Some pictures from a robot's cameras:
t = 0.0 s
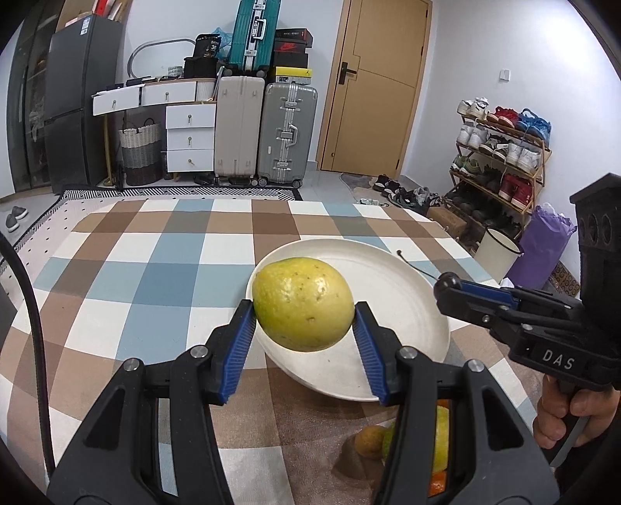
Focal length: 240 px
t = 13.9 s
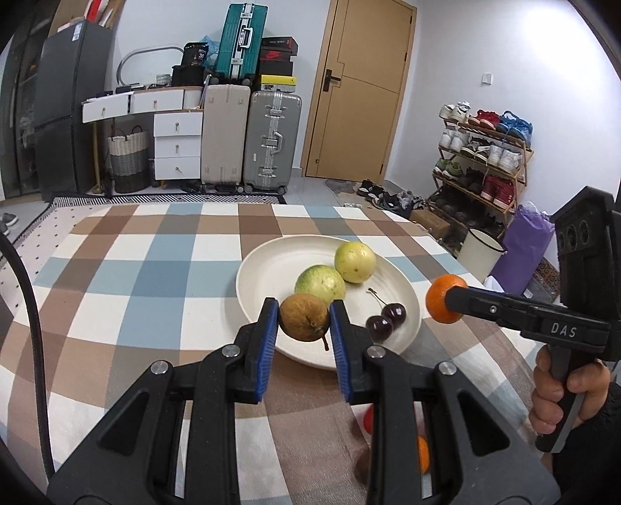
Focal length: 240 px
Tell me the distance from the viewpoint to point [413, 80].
2.50 meters
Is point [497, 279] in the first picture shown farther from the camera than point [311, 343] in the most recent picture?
Yes
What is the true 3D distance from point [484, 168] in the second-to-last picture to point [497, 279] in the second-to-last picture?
0.99 meters
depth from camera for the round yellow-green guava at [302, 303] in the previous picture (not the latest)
0.11 meters
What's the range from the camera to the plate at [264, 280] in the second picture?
0.30 meters
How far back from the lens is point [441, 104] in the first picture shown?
2.24 meters
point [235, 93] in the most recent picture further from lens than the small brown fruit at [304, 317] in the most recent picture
Yes
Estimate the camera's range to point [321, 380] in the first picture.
0.18 meters
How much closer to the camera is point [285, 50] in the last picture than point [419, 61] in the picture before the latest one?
0.64 meters
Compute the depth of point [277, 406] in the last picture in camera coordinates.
0.17 meters
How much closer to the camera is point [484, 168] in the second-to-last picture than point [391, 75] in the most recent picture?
0.91 meters
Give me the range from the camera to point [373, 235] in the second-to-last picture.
0.43 meters
